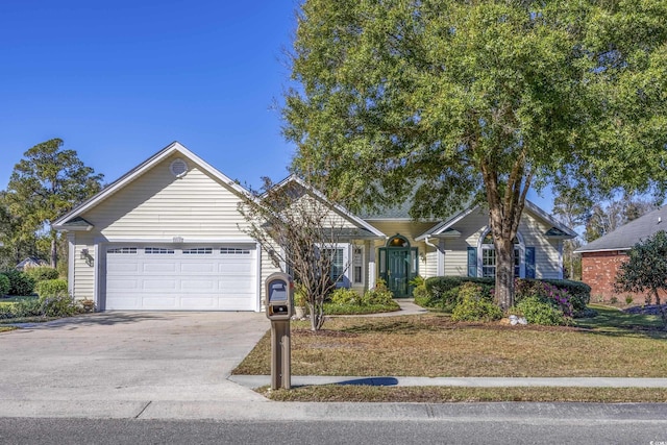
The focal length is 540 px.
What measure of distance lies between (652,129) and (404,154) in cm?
523

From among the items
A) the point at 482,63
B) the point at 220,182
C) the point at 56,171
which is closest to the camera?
the point at 482,63

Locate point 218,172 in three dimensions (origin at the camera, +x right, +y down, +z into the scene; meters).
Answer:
(-3.82, -1.66, 17.97)

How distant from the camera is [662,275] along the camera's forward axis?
14.1m

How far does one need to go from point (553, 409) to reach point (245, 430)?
369cm

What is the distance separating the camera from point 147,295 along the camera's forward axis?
1819 cm

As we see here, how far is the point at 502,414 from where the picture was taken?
6.46 m

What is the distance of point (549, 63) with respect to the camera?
993 cm

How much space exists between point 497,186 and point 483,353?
22.9ft

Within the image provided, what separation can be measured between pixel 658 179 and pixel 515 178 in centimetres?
438

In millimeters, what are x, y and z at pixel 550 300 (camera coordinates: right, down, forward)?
(6559, 2359, 16359)

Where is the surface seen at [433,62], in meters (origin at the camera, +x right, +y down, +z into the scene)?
(2.27, -3.65, 12.34)

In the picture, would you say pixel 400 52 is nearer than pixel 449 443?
No

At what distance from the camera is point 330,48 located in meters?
13.2

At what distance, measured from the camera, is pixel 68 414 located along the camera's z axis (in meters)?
6.45

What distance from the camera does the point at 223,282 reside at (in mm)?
18250

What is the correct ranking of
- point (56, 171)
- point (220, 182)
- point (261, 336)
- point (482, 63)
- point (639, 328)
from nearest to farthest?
point (482, 63) → point (261, 336) → point (639, 328) → point (220, 182) → point (56, 171)

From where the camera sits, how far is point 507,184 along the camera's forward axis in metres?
15.9

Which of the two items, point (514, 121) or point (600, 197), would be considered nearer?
point (514, 121)

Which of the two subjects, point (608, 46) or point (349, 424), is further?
point (608, 46)

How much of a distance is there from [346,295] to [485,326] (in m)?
5.23

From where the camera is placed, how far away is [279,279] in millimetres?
7082

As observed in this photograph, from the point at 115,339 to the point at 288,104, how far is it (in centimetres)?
744
